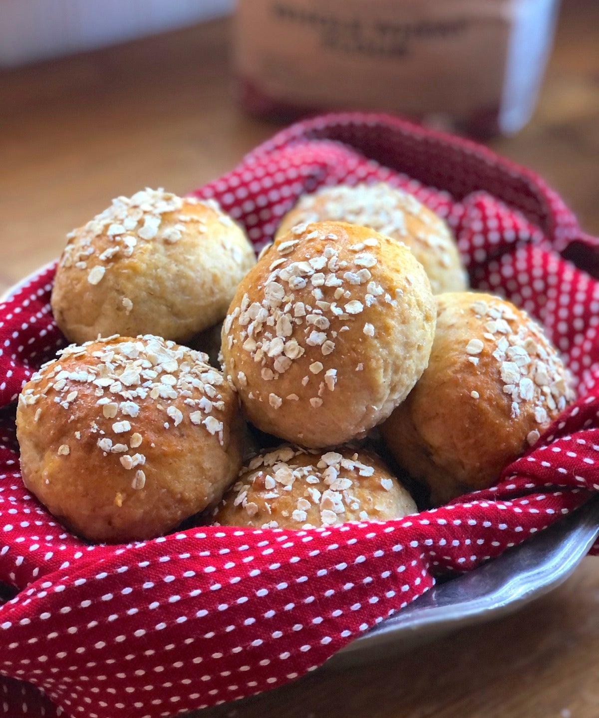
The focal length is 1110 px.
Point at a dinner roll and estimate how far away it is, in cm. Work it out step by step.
Location: (129, 437)
Opposite edges: (21, 446), (243, 429)
Span in pixels = sqrt((243 - 21)^2 + (446 - 429)^2) = 223 px
Real span ≈ 7.2 cm
Depth = focal length * real span / span in pixels = 1110 * 7.2 / 223 = 35.8 cm
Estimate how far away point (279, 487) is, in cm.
36.5
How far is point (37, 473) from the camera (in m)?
0.361
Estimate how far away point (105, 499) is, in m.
0.350
